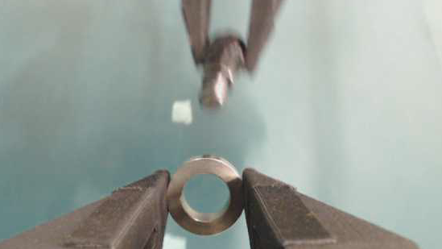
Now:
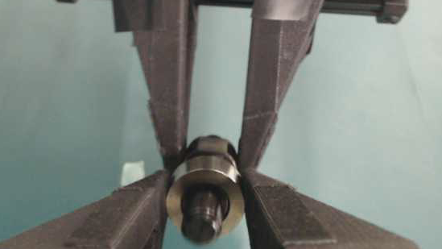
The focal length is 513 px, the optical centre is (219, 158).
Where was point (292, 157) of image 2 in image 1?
[312, 96]
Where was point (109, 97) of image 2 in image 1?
[154, 47]
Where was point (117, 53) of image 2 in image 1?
[159, 11]
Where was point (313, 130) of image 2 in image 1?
[330, 74]
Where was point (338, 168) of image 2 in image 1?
[352, 105]
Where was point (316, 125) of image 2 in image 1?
[332, 70]
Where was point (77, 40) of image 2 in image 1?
[125, 0]
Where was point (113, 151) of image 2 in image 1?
[158, 89]
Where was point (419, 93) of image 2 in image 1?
[427, 44]
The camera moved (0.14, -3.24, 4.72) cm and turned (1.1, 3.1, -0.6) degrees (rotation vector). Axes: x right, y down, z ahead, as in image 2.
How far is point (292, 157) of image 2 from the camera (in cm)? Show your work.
Match in image 1: (312, 96)
Lens distortion: small
With the camera's turn undone = (312, 96) rotated by (-1.1, -3.1, 0.6) degrees = (284, 107)
Shift in y = 107 - 157 = -50 px
Pixels from centre = 107 - 158 = -51 px
Depth = (focal length * move down - pixels from centre * move ahead) / shift = (513 * (-3.24) - (-51) * 4.72) / (-50) = (-1662.12 - (-240.72)) / (-50) = -1421.4 / (-50) = 28.4 cm
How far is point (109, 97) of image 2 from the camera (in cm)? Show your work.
Match in image 1: (154, 47)
Lens distortion: small
With the camera's turn undone = (154, 47) rotated by (-1.1, -3.1, 0.6) degrees = (127, 56)
Shift in y = 56 - 97 = -41 px
Pixels from centre = 56 - 158 = -102 px
Depth = (focal length * move down - pixels from centre * move ahead) / shift = (513 * (-3.24) - (-102) * 4.72) / (-41) = (-1662.12 - (-481.44)) / (-41) = -1180.68 / (-41) = 28.8 cm
